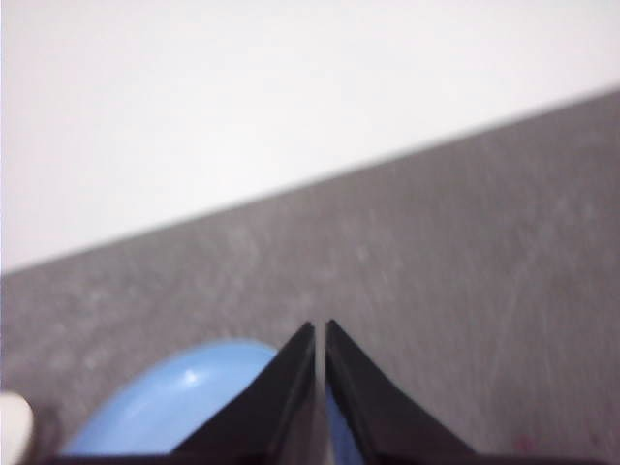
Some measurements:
How much further along its pointing direction must the tool tip go to reach the level of the blue plate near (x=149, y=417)? about 18.6 cm
Left or right: where is the blue plate relative to the jaws? left
To aim straight at the blue plate, how far up or down in the tool frame should the gripper travel? down 20.9 cm
